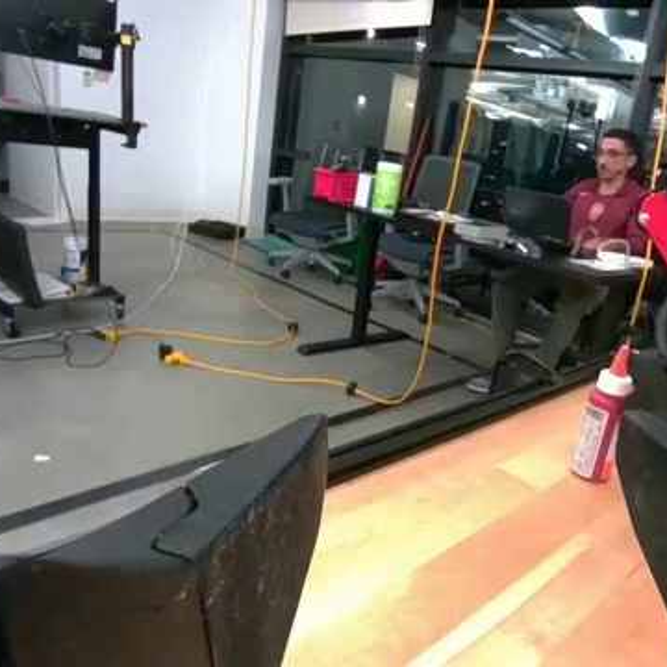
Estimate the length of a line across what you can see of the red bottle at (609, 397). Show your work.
Physical size ~ 11.8 cm
Opposite edges: (589, 481), (622, 348)
Apparent size = sqrt((622 - 589)**2 + (481 - 348)**2) = 137 px
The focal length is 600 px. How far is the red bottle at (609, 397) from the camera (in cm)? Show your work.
Distance from the camera = focal length * physical size / apparent size = 600 * 11.8 / 137 = 51.7 cm
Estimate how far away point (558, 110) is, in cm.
374.7
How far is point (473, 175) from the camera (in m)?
3.304
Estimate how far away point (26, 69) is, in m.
2.561
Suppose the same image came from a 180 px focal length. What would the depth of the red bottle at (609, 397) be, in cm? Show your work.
Distance from the camera = focal length * physical size / apparent size = 180 * 11.8 / 137 = 15.5 cm
